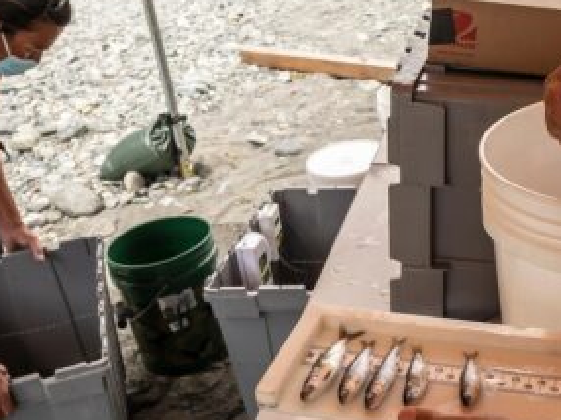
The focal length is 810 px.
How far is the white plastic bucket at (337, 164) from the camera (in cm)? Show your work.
Endpoints: (304, 163), (373, 161)
Real size ≈ 26.7 cm
Size in pixels = √((373 − 304)² + (163 − 161)²) = 69 px
Depth = focal length × real size / size in pixels = 810 × 26.7 / 69 = 313.4 cm
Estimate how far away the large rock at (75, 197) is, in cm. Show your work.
Endpoints: (48, 199), (103, 199)
Real size ≈ 28.6 cm
Size in pixels = 103 − 48 = 55 px
Depth = focal length × real size / size in pixels = 810 × 28.6 / 55 = 421.2 cm
